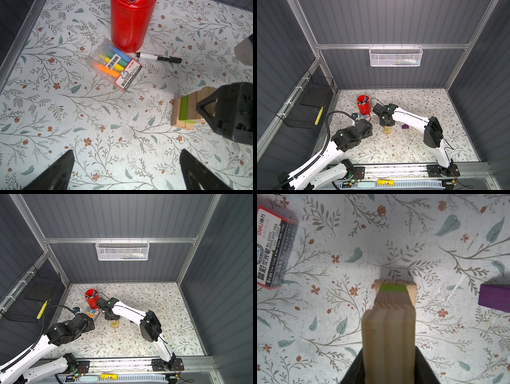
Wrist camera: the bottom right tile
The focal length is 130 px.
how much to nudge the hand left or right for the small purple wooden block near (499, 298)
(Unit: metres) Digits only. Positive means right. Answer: 0.146
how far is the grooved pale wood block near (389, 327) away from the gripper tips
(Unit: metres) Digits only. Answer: 0.041
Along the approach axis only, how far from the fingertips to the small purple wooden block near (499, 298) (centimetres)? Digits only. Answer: 7.4
